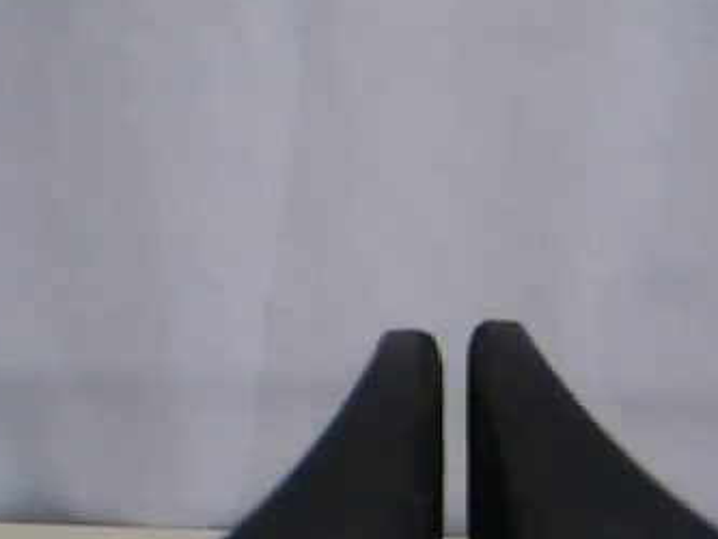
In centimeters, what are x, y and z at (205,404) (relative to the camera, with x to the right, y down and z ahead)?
(-11.4, 10.0, 82.1)

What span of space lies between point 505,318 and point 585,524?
70.6 cm

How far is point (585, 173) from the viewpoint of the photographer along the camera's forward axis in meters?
0.73

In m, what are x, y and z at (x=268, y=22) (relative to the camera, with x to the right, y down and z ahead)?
(-0.061, -0.166, 0.706)

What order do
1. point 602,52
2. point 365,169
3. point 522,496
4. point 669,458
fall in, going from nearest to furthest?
point 522,496
point 602,52
point 365,169
point 669,458

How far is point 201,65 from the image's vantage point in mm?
720

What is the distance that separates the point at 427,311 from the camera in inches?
30.68

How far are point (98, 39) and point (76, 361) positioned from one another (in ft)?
0.80

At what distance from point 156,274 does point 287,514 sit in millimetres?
716

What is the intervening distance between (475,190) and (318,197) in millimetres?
111

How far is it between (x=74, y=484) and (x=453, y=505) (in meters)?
0.29

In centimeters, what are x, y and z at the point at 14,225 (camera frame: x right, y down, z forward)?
(-24.5, -3.3, 77.5)

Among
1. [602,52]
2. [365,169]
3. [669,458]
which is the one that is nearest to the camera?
[602,52]

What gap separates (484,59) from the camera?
27.75 inches

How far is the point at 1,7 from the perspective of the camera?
714 mm

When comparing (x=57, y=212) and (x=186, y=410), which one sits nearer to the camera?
(x=57, y=212)

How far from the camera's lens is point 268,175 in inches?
29.44

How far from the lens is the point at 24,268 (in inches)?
30.98

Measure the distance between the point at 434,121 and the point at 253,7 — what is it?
0.14 m

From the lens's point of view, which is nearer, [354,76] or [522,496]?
[522,496]

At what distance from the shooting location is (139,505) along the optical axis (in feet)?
2.81

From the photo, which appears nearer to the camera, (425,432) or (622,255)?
(425,432)

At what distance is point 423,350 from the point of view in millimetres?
112
